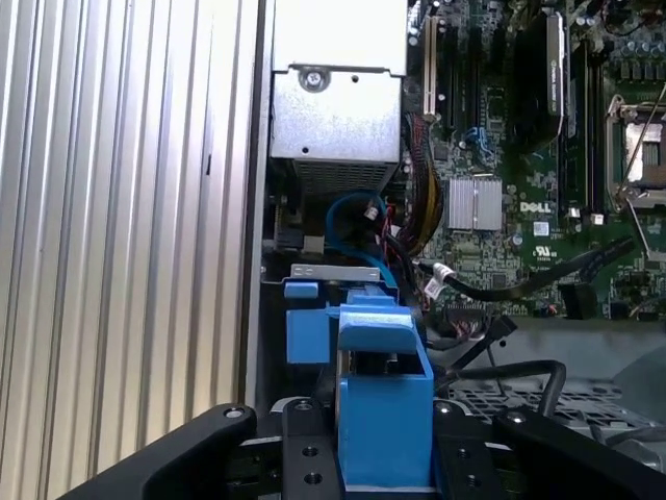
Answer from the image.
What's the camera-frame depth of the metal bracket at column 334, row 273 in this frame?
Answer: 0.204 meters.
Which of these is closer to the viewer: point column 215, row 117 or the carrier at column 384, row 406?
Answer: The carrier at column 384, row 406.
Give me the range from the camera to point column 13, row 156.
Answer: 0.358 meters.
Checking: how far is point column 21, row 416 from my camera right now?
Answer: 0.342 meters.
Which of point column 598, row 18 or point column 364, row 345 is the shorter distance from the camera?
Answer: Point column 364, row 345.
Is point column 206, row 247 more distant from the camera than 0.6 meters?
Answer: No.
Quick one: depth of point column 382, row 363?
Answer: 0.106 meters.
